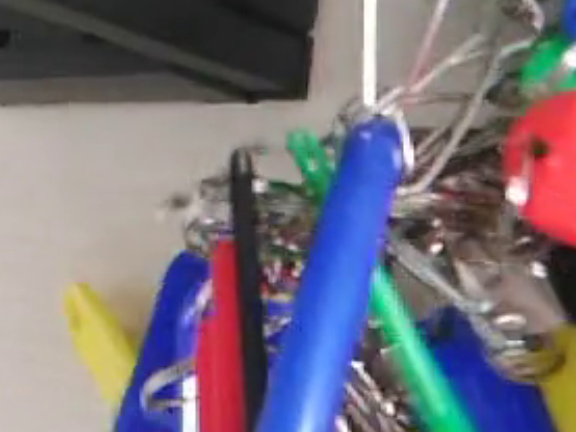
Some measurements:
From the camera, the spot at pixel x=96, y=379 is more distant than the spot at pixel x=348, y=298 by 10.8 centimeters.
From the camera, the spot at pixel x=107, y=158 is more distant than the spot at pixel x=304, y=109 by 3.1 centimeters.
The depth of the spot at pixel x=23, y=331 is 23.7 centimeters.
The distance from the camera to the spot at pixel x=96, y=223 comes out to 22.8 centimeters.
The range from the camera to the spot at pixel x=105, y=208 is 22.7 centimeters.
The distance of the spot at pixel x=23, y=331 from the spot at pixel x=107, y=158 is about 4.6 centimeters.
